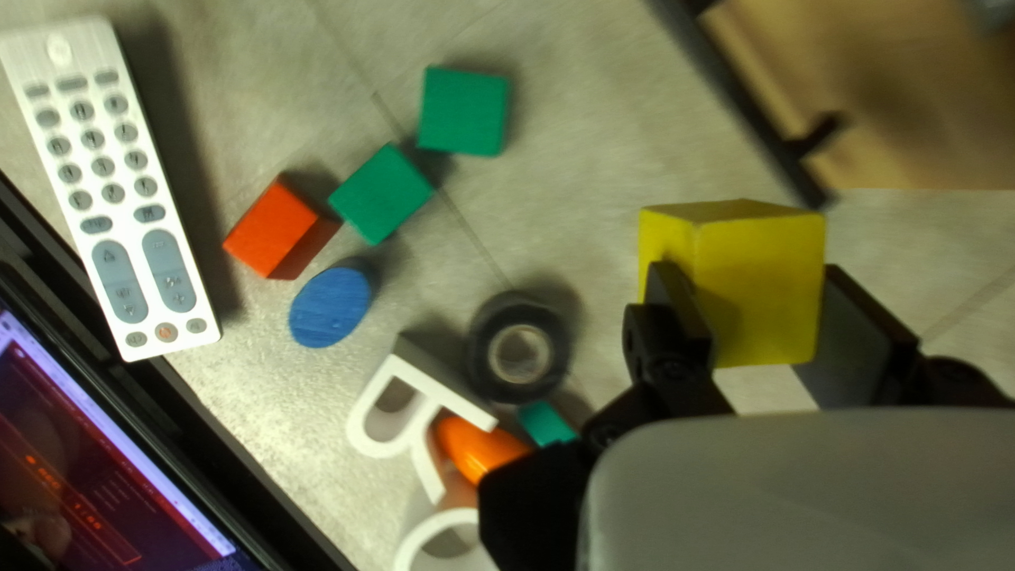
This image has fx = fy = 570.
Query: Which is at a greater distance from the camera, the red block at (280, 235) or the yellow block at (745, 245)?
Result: The red block sits farther back.
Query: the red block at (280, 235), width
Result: About 1.6 in across.
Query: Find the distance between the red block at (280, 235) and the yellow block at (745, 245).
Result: Just about 8.4 in.
